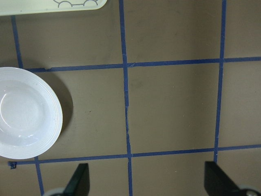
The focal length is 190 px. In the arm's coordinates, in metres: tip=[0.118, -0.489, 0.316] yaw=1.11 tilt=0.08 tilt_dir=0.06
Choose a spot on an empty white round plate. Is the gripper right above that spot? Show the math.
Empty white round plate: at (28, 118)
Spot straight below the gripper: (131, 100)
Offset right in the picture ≈ -0.257 m
Offset up in the picture ≈ -0.038 m
Picture right, in the arm's axes = (cos(yaw), sin(yaw)) = (cos(1.11), sin(1.11)) = (0.445, 0.896)
Picture up, in the arm's axes = (-sin(yaw), cos(yaw)) = (-0.896, 0.445)
Move = offset right · picture right + offset up · picture up = -0.257 · (0.445, 0.896) + (-0.038) · (-0.896, 0.445) = (-0.080, -0.247) m
New position = tip + move = (0.118, -0.489) + (-0.080, -0.247) = (0.038, -0.736) m
Distance to move = √((-0.080)² + (-0.247)²) = 0.260 m
Lined up (within 0.02 m)? 0.260 ≥ 0.02, so no
